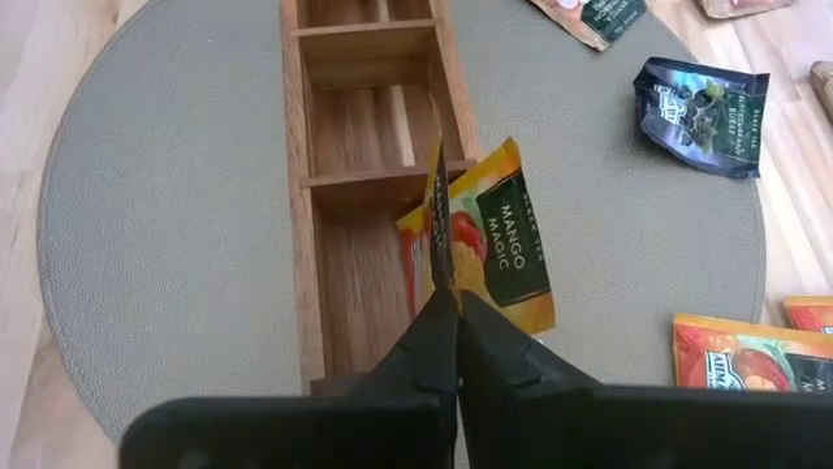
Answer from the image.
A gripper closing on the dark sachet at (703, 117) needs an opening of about 7 cm.
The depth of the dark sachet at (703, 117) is 24 cm.
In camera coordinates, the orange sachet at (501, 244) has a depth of 14 cm.
